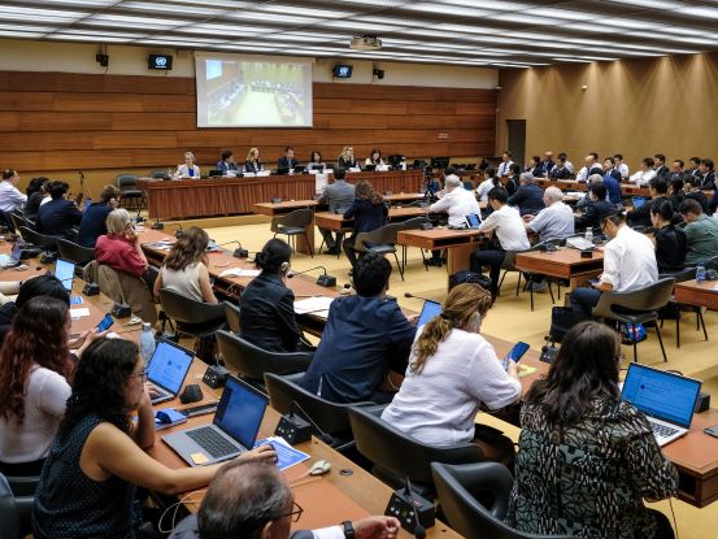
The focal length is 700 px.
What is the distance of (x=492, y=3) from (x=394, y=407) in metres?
7.29

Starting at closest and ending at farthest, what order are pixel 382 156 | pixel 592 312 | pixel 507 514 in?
1. pixel 507 514
2. pixel 592 312
3. pixel 382 156

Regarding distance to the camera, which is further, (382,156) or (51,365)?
(382,156)

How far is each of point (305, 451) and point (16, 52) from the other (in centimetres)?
1345

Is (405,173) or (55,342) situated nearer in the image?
(55,342)

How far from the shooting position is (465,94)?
794 inches

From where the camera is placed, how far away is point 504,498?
261 centimetres

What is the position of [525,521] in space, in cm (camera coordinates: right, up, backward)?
(55, -84, -235)

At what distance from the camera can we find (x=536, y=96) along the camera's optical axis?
1981 cm

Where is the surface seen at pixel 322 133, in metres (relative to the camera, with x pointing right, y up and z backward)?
(-0.91, 3.41, -17.54)

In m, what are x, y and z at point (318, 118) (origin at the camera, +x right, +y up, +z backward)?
(-1.00, 3.74, -17.40)

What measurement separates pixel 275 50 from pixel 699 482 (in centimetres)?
1396

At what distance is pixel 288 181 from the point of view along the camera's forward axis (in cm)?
1456

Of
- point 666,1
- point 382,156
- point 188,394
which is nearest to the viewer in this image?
point 188,394

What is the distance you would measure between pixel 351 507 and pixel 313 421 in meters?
1.03

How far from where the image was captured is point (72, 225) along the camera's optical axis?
8.44 m

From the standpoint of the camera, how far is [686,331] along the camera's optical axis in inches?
266

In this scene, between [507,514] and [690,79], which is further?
[690,79]

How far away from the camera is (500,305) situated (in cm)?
783

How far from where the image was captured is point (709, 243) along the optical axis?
22.9 ft

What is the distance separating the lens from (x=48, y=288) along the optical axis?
3.44 m

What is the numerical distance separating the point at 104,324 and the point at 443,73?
16840 mm

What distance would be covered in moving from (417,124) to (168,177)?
791 cm
